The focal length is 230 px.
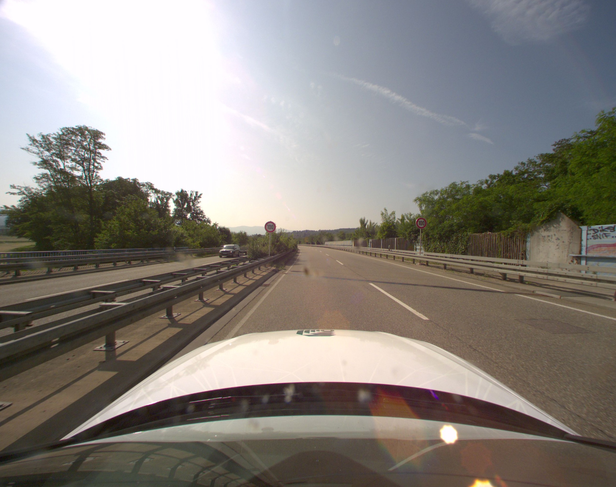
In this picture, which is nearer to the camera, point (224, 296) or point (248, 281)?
point (224, 296)

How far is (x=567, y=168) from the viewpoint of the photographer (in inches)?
340

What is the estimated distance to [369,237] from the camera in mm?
39653

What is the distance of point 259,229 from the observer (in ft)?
51.1

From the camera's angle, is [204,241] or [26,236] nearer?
[204,241]

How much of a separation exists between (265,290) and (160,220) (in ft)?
78.3

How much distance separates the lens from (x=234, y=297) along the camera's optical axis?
256 inches

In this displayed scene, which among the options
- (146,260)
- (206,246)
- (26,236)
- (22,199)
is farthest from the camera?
(26,236)

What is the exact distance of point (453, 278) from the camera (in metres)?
9.87

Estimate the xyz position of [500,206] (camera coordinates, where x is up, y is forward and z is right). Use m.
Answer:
(2.52, 16.40, 13.39)

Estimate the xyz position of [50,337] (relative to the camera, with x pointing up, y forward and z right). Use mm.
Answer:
(-889, 2171, -2470)

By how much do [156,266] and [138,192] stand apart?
72.0 m

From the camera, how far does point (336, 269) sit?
1384 centimetres

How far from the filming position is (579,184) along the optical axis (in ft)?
30.8

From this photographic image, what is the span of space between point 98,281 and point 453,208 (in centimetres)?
2106

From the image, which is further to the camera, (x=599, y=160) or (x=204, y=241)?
(x=204, y=241)

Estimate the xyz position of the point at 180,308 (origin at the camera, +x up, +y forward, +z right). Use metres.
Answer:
(-1.46, 5.15, -2.95)

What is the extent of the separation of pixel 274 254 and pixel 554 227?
14.6 meters

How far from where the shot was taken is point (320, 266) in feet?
51.6

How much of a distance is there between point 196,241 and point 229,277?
107 feet

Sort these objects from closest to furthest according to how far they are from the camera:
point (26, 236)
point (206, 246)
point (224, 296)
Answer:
point (224, 296) < point (206, 246) < point (26, 236)

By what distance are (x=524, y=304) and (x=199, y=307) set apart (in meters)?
7.82

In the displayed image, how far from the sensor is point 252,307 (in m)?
5.61
